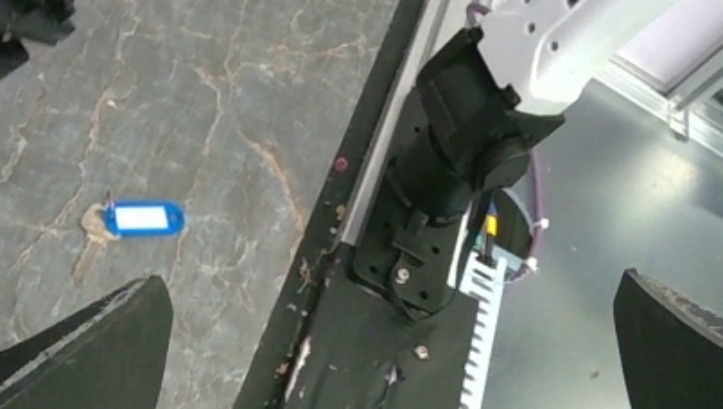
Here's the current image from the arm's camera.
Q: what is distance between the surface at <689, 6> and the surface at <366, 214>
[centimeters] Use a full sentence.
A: As the crow flies, the surface at <689, 6> to the surface at <366, 214> is 42.4 cm.
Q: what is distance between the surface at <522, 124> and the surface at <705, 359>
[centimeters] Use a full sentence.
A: As the crow flies, the surface at <522, 124> to the surface at <705, 359> is 37.5 cm.
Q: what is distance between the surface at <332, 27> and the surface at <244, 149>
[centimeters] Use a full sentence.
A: As the crow flies, the surface at <332, 27> to the surface at <244, 149> is 16.3 cm.
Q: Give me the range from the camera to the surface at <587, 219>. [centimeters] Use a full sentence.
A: Relative to the camera, the surface at <587, 219> sits at a depth of 66.1 cm.
